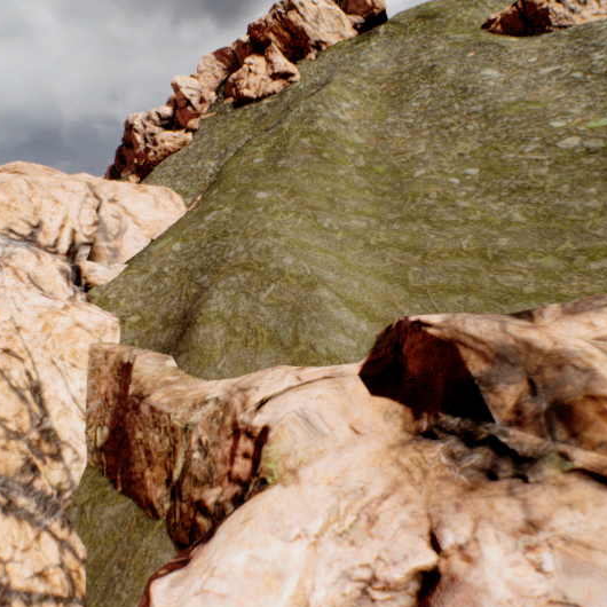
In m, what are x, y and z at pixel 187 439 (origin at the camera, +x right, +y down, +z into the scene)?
(-3.86, 4.45, 12.13)

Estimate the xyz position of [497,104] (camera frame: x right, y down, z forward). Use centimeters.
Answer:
(1634, -1688, 3124)

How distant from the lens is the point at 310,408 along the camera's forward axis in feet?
36.0

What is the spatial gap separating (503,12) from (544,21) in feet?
25.7

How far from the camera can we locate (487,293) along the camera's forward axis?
1634cm

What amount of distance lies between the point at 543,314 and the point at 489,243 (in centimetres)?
825

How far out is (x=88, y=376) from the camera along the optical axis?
54.7 feet

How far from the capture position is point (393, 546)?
7495 millimetres

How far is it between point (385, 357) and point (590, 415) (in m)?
6.23

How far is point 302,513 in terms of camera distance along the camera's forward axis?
853 cm

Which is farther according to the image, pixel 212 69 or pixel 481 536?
pixel 212 69

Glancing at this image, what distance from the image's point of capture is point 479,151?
27297 mm

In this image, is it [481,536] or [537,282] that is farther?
[537,282]

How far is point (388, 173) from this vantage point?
28.3 m

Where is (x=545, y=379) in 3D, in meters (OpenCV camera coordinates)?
(5.90, 1.83, 9.50)

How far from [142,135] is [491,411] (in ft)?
281

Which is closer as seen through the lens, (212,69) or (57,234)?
(57,234)

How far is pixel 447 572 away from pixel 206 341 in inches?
460

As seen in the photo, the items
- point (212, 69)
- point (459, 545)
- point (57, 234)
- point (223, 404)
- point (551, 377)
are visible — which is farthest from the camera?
point (212, 69)

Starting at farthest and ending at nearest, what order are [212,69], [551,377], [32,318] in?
1. [212,69]
2. [32,318]
3. [551,377]

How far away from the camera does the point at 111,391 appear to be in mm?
15768

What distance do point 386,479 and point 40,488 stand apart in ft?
35.8

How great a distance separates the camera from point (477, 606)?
20.3 feet
